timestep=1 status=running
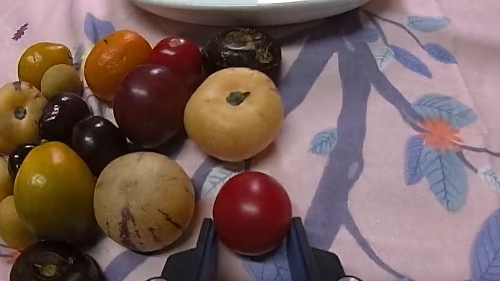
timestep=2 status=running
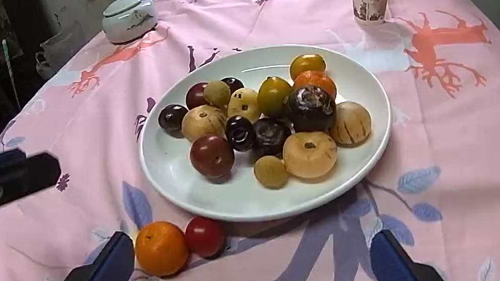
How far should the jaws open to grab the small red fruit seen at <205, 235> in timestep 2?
roughly 0.032 m

